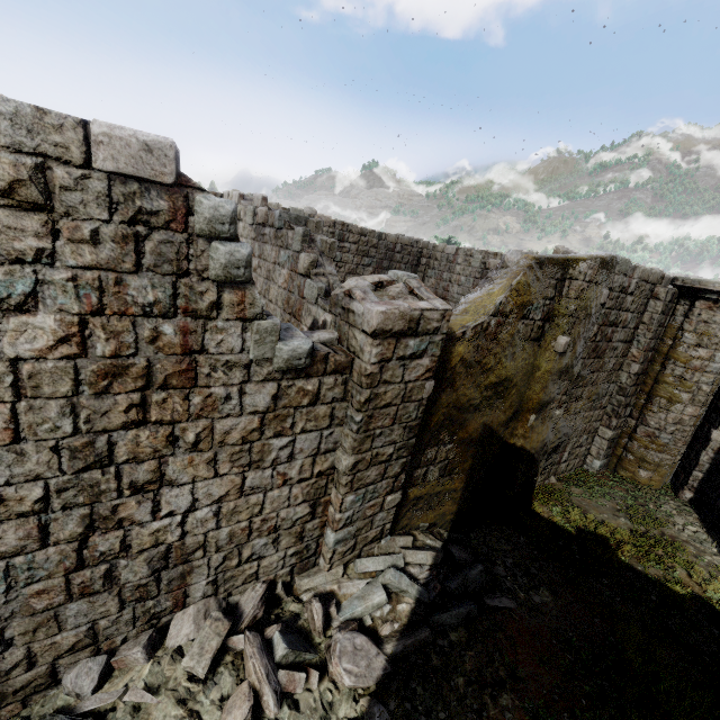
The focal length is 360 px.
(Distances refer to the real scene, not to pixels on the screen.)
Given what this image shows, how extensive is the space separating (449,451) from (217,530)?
4.35m

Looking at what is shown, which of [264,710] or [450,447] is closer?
[264,710]

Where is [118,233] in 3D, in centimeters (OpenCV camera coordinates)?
(-210, -110, 313)

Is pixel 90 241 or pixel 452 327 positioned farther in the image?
pixel 452 327

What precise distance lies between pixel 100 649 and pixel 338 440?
386cm

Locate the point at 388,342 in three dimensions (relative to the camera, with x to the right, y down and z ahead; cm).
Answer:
(38, -23, 472)

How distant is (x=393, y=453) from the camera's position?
5.73 meters

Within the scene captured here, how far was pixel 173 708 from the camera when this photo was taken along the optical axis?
13.2 ft

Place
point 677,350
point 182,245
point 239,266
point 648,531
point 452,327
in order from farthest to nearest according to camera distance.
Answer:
point 677,350 > point 648,531 > point 452,327 > point 239,266 > point 182,245

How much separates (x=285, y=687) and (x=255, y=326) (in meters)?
4.49

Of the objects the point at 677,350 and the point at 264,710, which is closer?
the point at 264,710

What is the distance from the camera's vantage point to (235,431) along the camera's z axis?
4.38m

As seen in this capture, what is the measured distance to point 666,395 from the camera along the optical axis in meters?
10.4

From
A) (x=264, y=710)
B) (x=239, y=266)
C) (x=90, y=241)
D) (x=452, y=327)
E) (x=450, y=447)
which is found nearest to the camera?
(x=90, y=241)

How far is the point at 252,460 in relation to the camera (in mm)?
4652

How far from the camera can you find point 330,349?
4875mm

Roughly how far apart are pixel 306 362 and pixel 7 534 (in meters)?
3.37

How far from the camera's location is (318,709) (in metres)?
4.49

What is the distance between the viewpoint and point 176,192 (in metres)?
3.24

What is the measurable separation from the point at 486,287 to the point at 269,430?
14.6ft

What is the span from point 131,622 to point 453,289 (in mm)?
15100

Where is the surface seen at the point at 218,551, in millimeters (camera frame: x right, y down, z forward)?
(-1923, 2612, 4902)

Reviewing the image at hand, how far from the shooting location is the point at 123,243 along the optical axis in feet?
10.4
